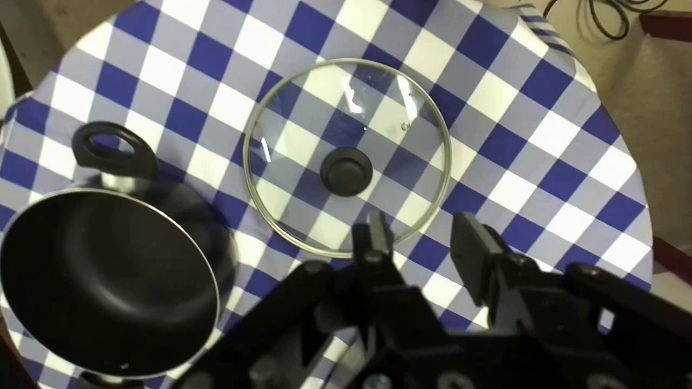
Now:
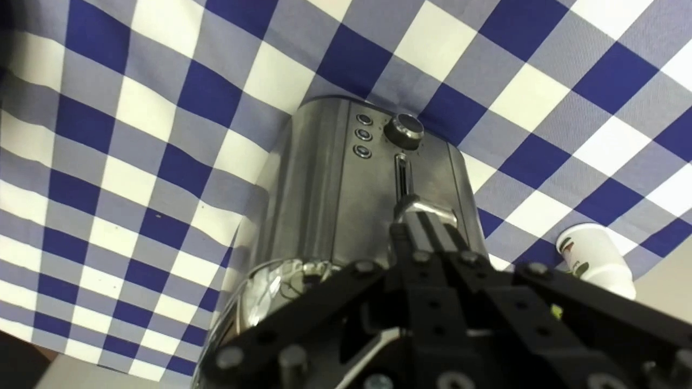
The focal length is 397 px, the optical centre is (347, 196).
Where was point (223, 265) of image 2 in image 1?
out of view
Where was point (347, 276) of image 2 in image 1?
on the gripper
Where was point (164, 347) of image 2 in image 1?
out of view
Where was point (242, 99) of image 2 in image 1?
hidden
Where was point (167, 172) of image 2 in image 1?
hidden
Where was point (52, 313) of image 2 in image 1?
out of view
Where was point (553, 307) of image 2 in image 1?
on the gripper
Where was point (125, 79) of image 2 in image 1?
hidden
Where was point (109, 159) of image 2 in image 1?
hidden
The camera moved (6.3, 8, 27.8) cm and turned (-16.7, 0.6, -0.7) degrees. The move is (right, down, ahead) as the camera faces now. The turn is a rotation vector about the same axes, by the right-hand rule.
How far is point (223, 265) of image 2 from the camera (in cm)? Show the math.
Same point in image 1: out of view, so can't triangulate
Estimated depth ≈ 43.5 cm
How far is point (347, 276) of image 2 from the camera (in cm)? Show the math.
Same point in image 1: it moves with the camera, so can't triangulate
Estimated depth ≈ 11.6 cm
